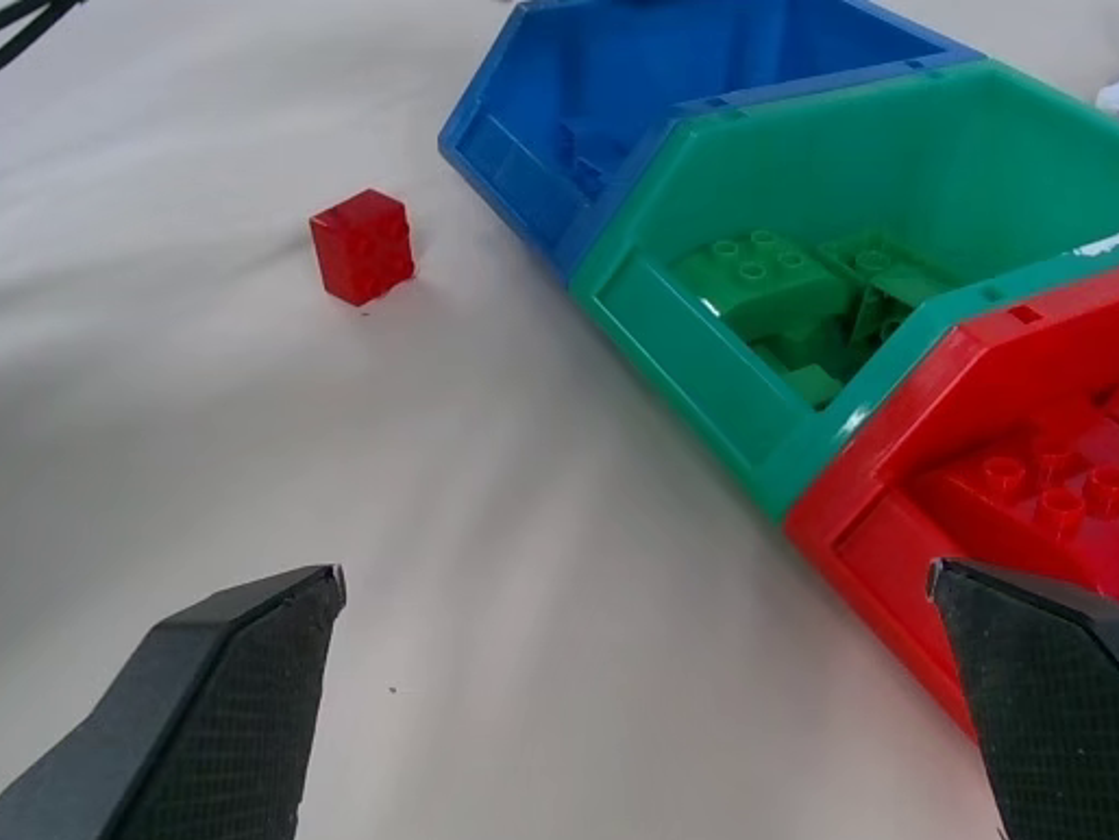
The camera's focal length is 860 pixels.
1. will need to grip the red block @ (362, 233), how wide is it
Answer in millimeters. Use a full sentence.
The red block @ (362, 233) measures 35 millimeters across.
